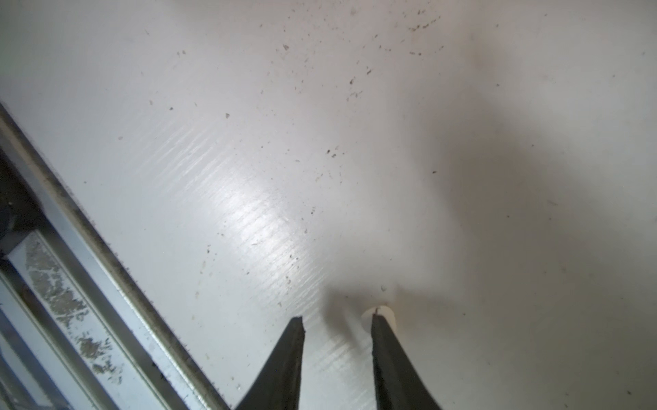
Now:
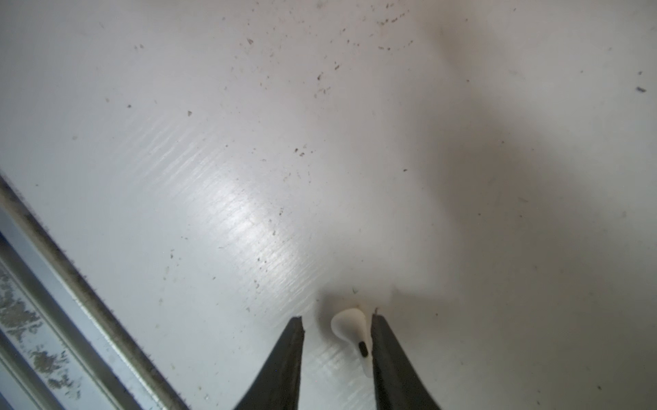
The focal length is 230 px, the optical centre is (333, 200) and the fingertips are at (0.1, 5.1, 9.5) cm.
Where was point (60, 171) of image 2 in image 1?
[107, 169]
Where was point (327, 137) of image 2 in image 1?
[359, 139]
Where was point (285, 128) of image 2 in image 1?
[318, 131]
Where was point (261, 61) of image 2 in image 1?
[296, 66]
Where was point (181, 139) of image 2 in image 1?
[219, 140]
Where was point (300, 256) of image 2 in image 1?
[331, 253]
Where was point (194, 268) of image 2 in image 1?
[229, 263]
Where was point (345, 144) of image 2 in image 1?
[376, 146]
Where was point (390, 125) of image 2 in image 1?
[420, 128]
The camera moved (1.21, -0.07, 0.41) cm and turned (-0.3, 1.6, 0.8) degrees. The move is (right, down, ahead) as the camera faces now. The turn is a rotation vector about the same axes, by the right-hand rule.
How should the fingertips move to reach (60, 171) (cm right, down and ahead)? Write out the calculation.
Same point in image 1: (107, 169)
Lens distortion: small
Without the rotation = (107, 169) rotated by (0.3, -1.6, -0.8) degrees = (93, 170)
Parallax in x = 93 − 60 = 33 px
Pixels from centre = 93 − 333 = -240 px
Depth = (focal length × move right − pixels from centre × move ahead) / parallax = (230 × 1.21 − (-240) × 0.41) / 33 = (278.3 − (-98.4)) / 33 = 376.7 / 33 = 11.4 cm
Right of the camera = (x − centre x) × depth / focal length = (60 − 333) × 11.4 / 230 = -13.5 cm
Down from the camera = (y − centre y) × depth / focal length = (171 − 200) × 11.4 / 230 = -1.4 cm
Offset = (right, down, depth) − fingertips = (-13.5, -1.4, 11.4) − (0.1, 5.1, 9.5) = (-13.6, -6.5, 1.9) cm
Between the fingers? no
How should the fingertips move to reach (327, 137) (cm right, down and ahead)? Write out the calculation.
Same point in image 1: (359, 139)
Lens distortion: small
Without the rotation = (359, 139) rotated by (0.3, -1.6, -0.8) degrees = (352, 138)
Parallax in x = 352 − 327 = 25 px
Pixels from centre = 352 − 333 = 19 px
Depth = (focal length × move right − pixels from centre × move ahead) / parallax = (230 × 1.21 − 19 × 0.41) / 25 = (278.3 − 7.79) / 25 = 270.51 / 25 = 10.8 cm
Right of the camera ≈ -0.3 cm
Down from the camera ≈ -2.8 cm
Offset = (right, down, depth) − fingertips = (-0.3, -2.8, 10.8) − (0.1, 5.1, 9.5) = (-0.4, -7.9, 1.3) cm
Between the fingers? no
